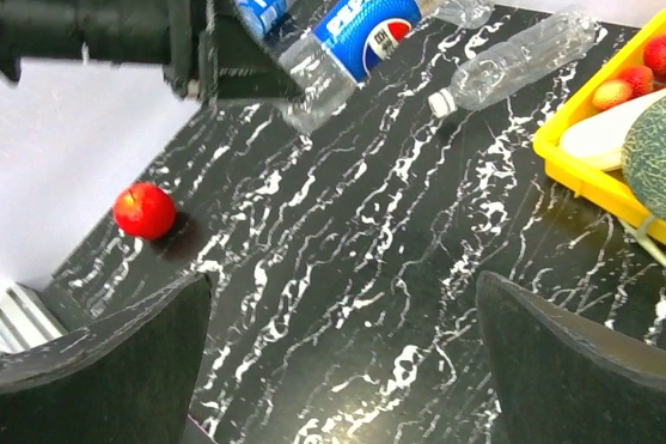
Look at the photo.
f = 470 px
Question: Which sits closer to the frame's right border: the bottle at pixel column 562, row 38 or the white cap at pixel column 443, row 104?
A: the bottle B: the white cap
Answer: A

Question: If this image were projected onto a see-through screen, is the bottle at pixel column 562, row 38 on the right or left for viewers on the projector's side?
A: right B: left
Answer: A

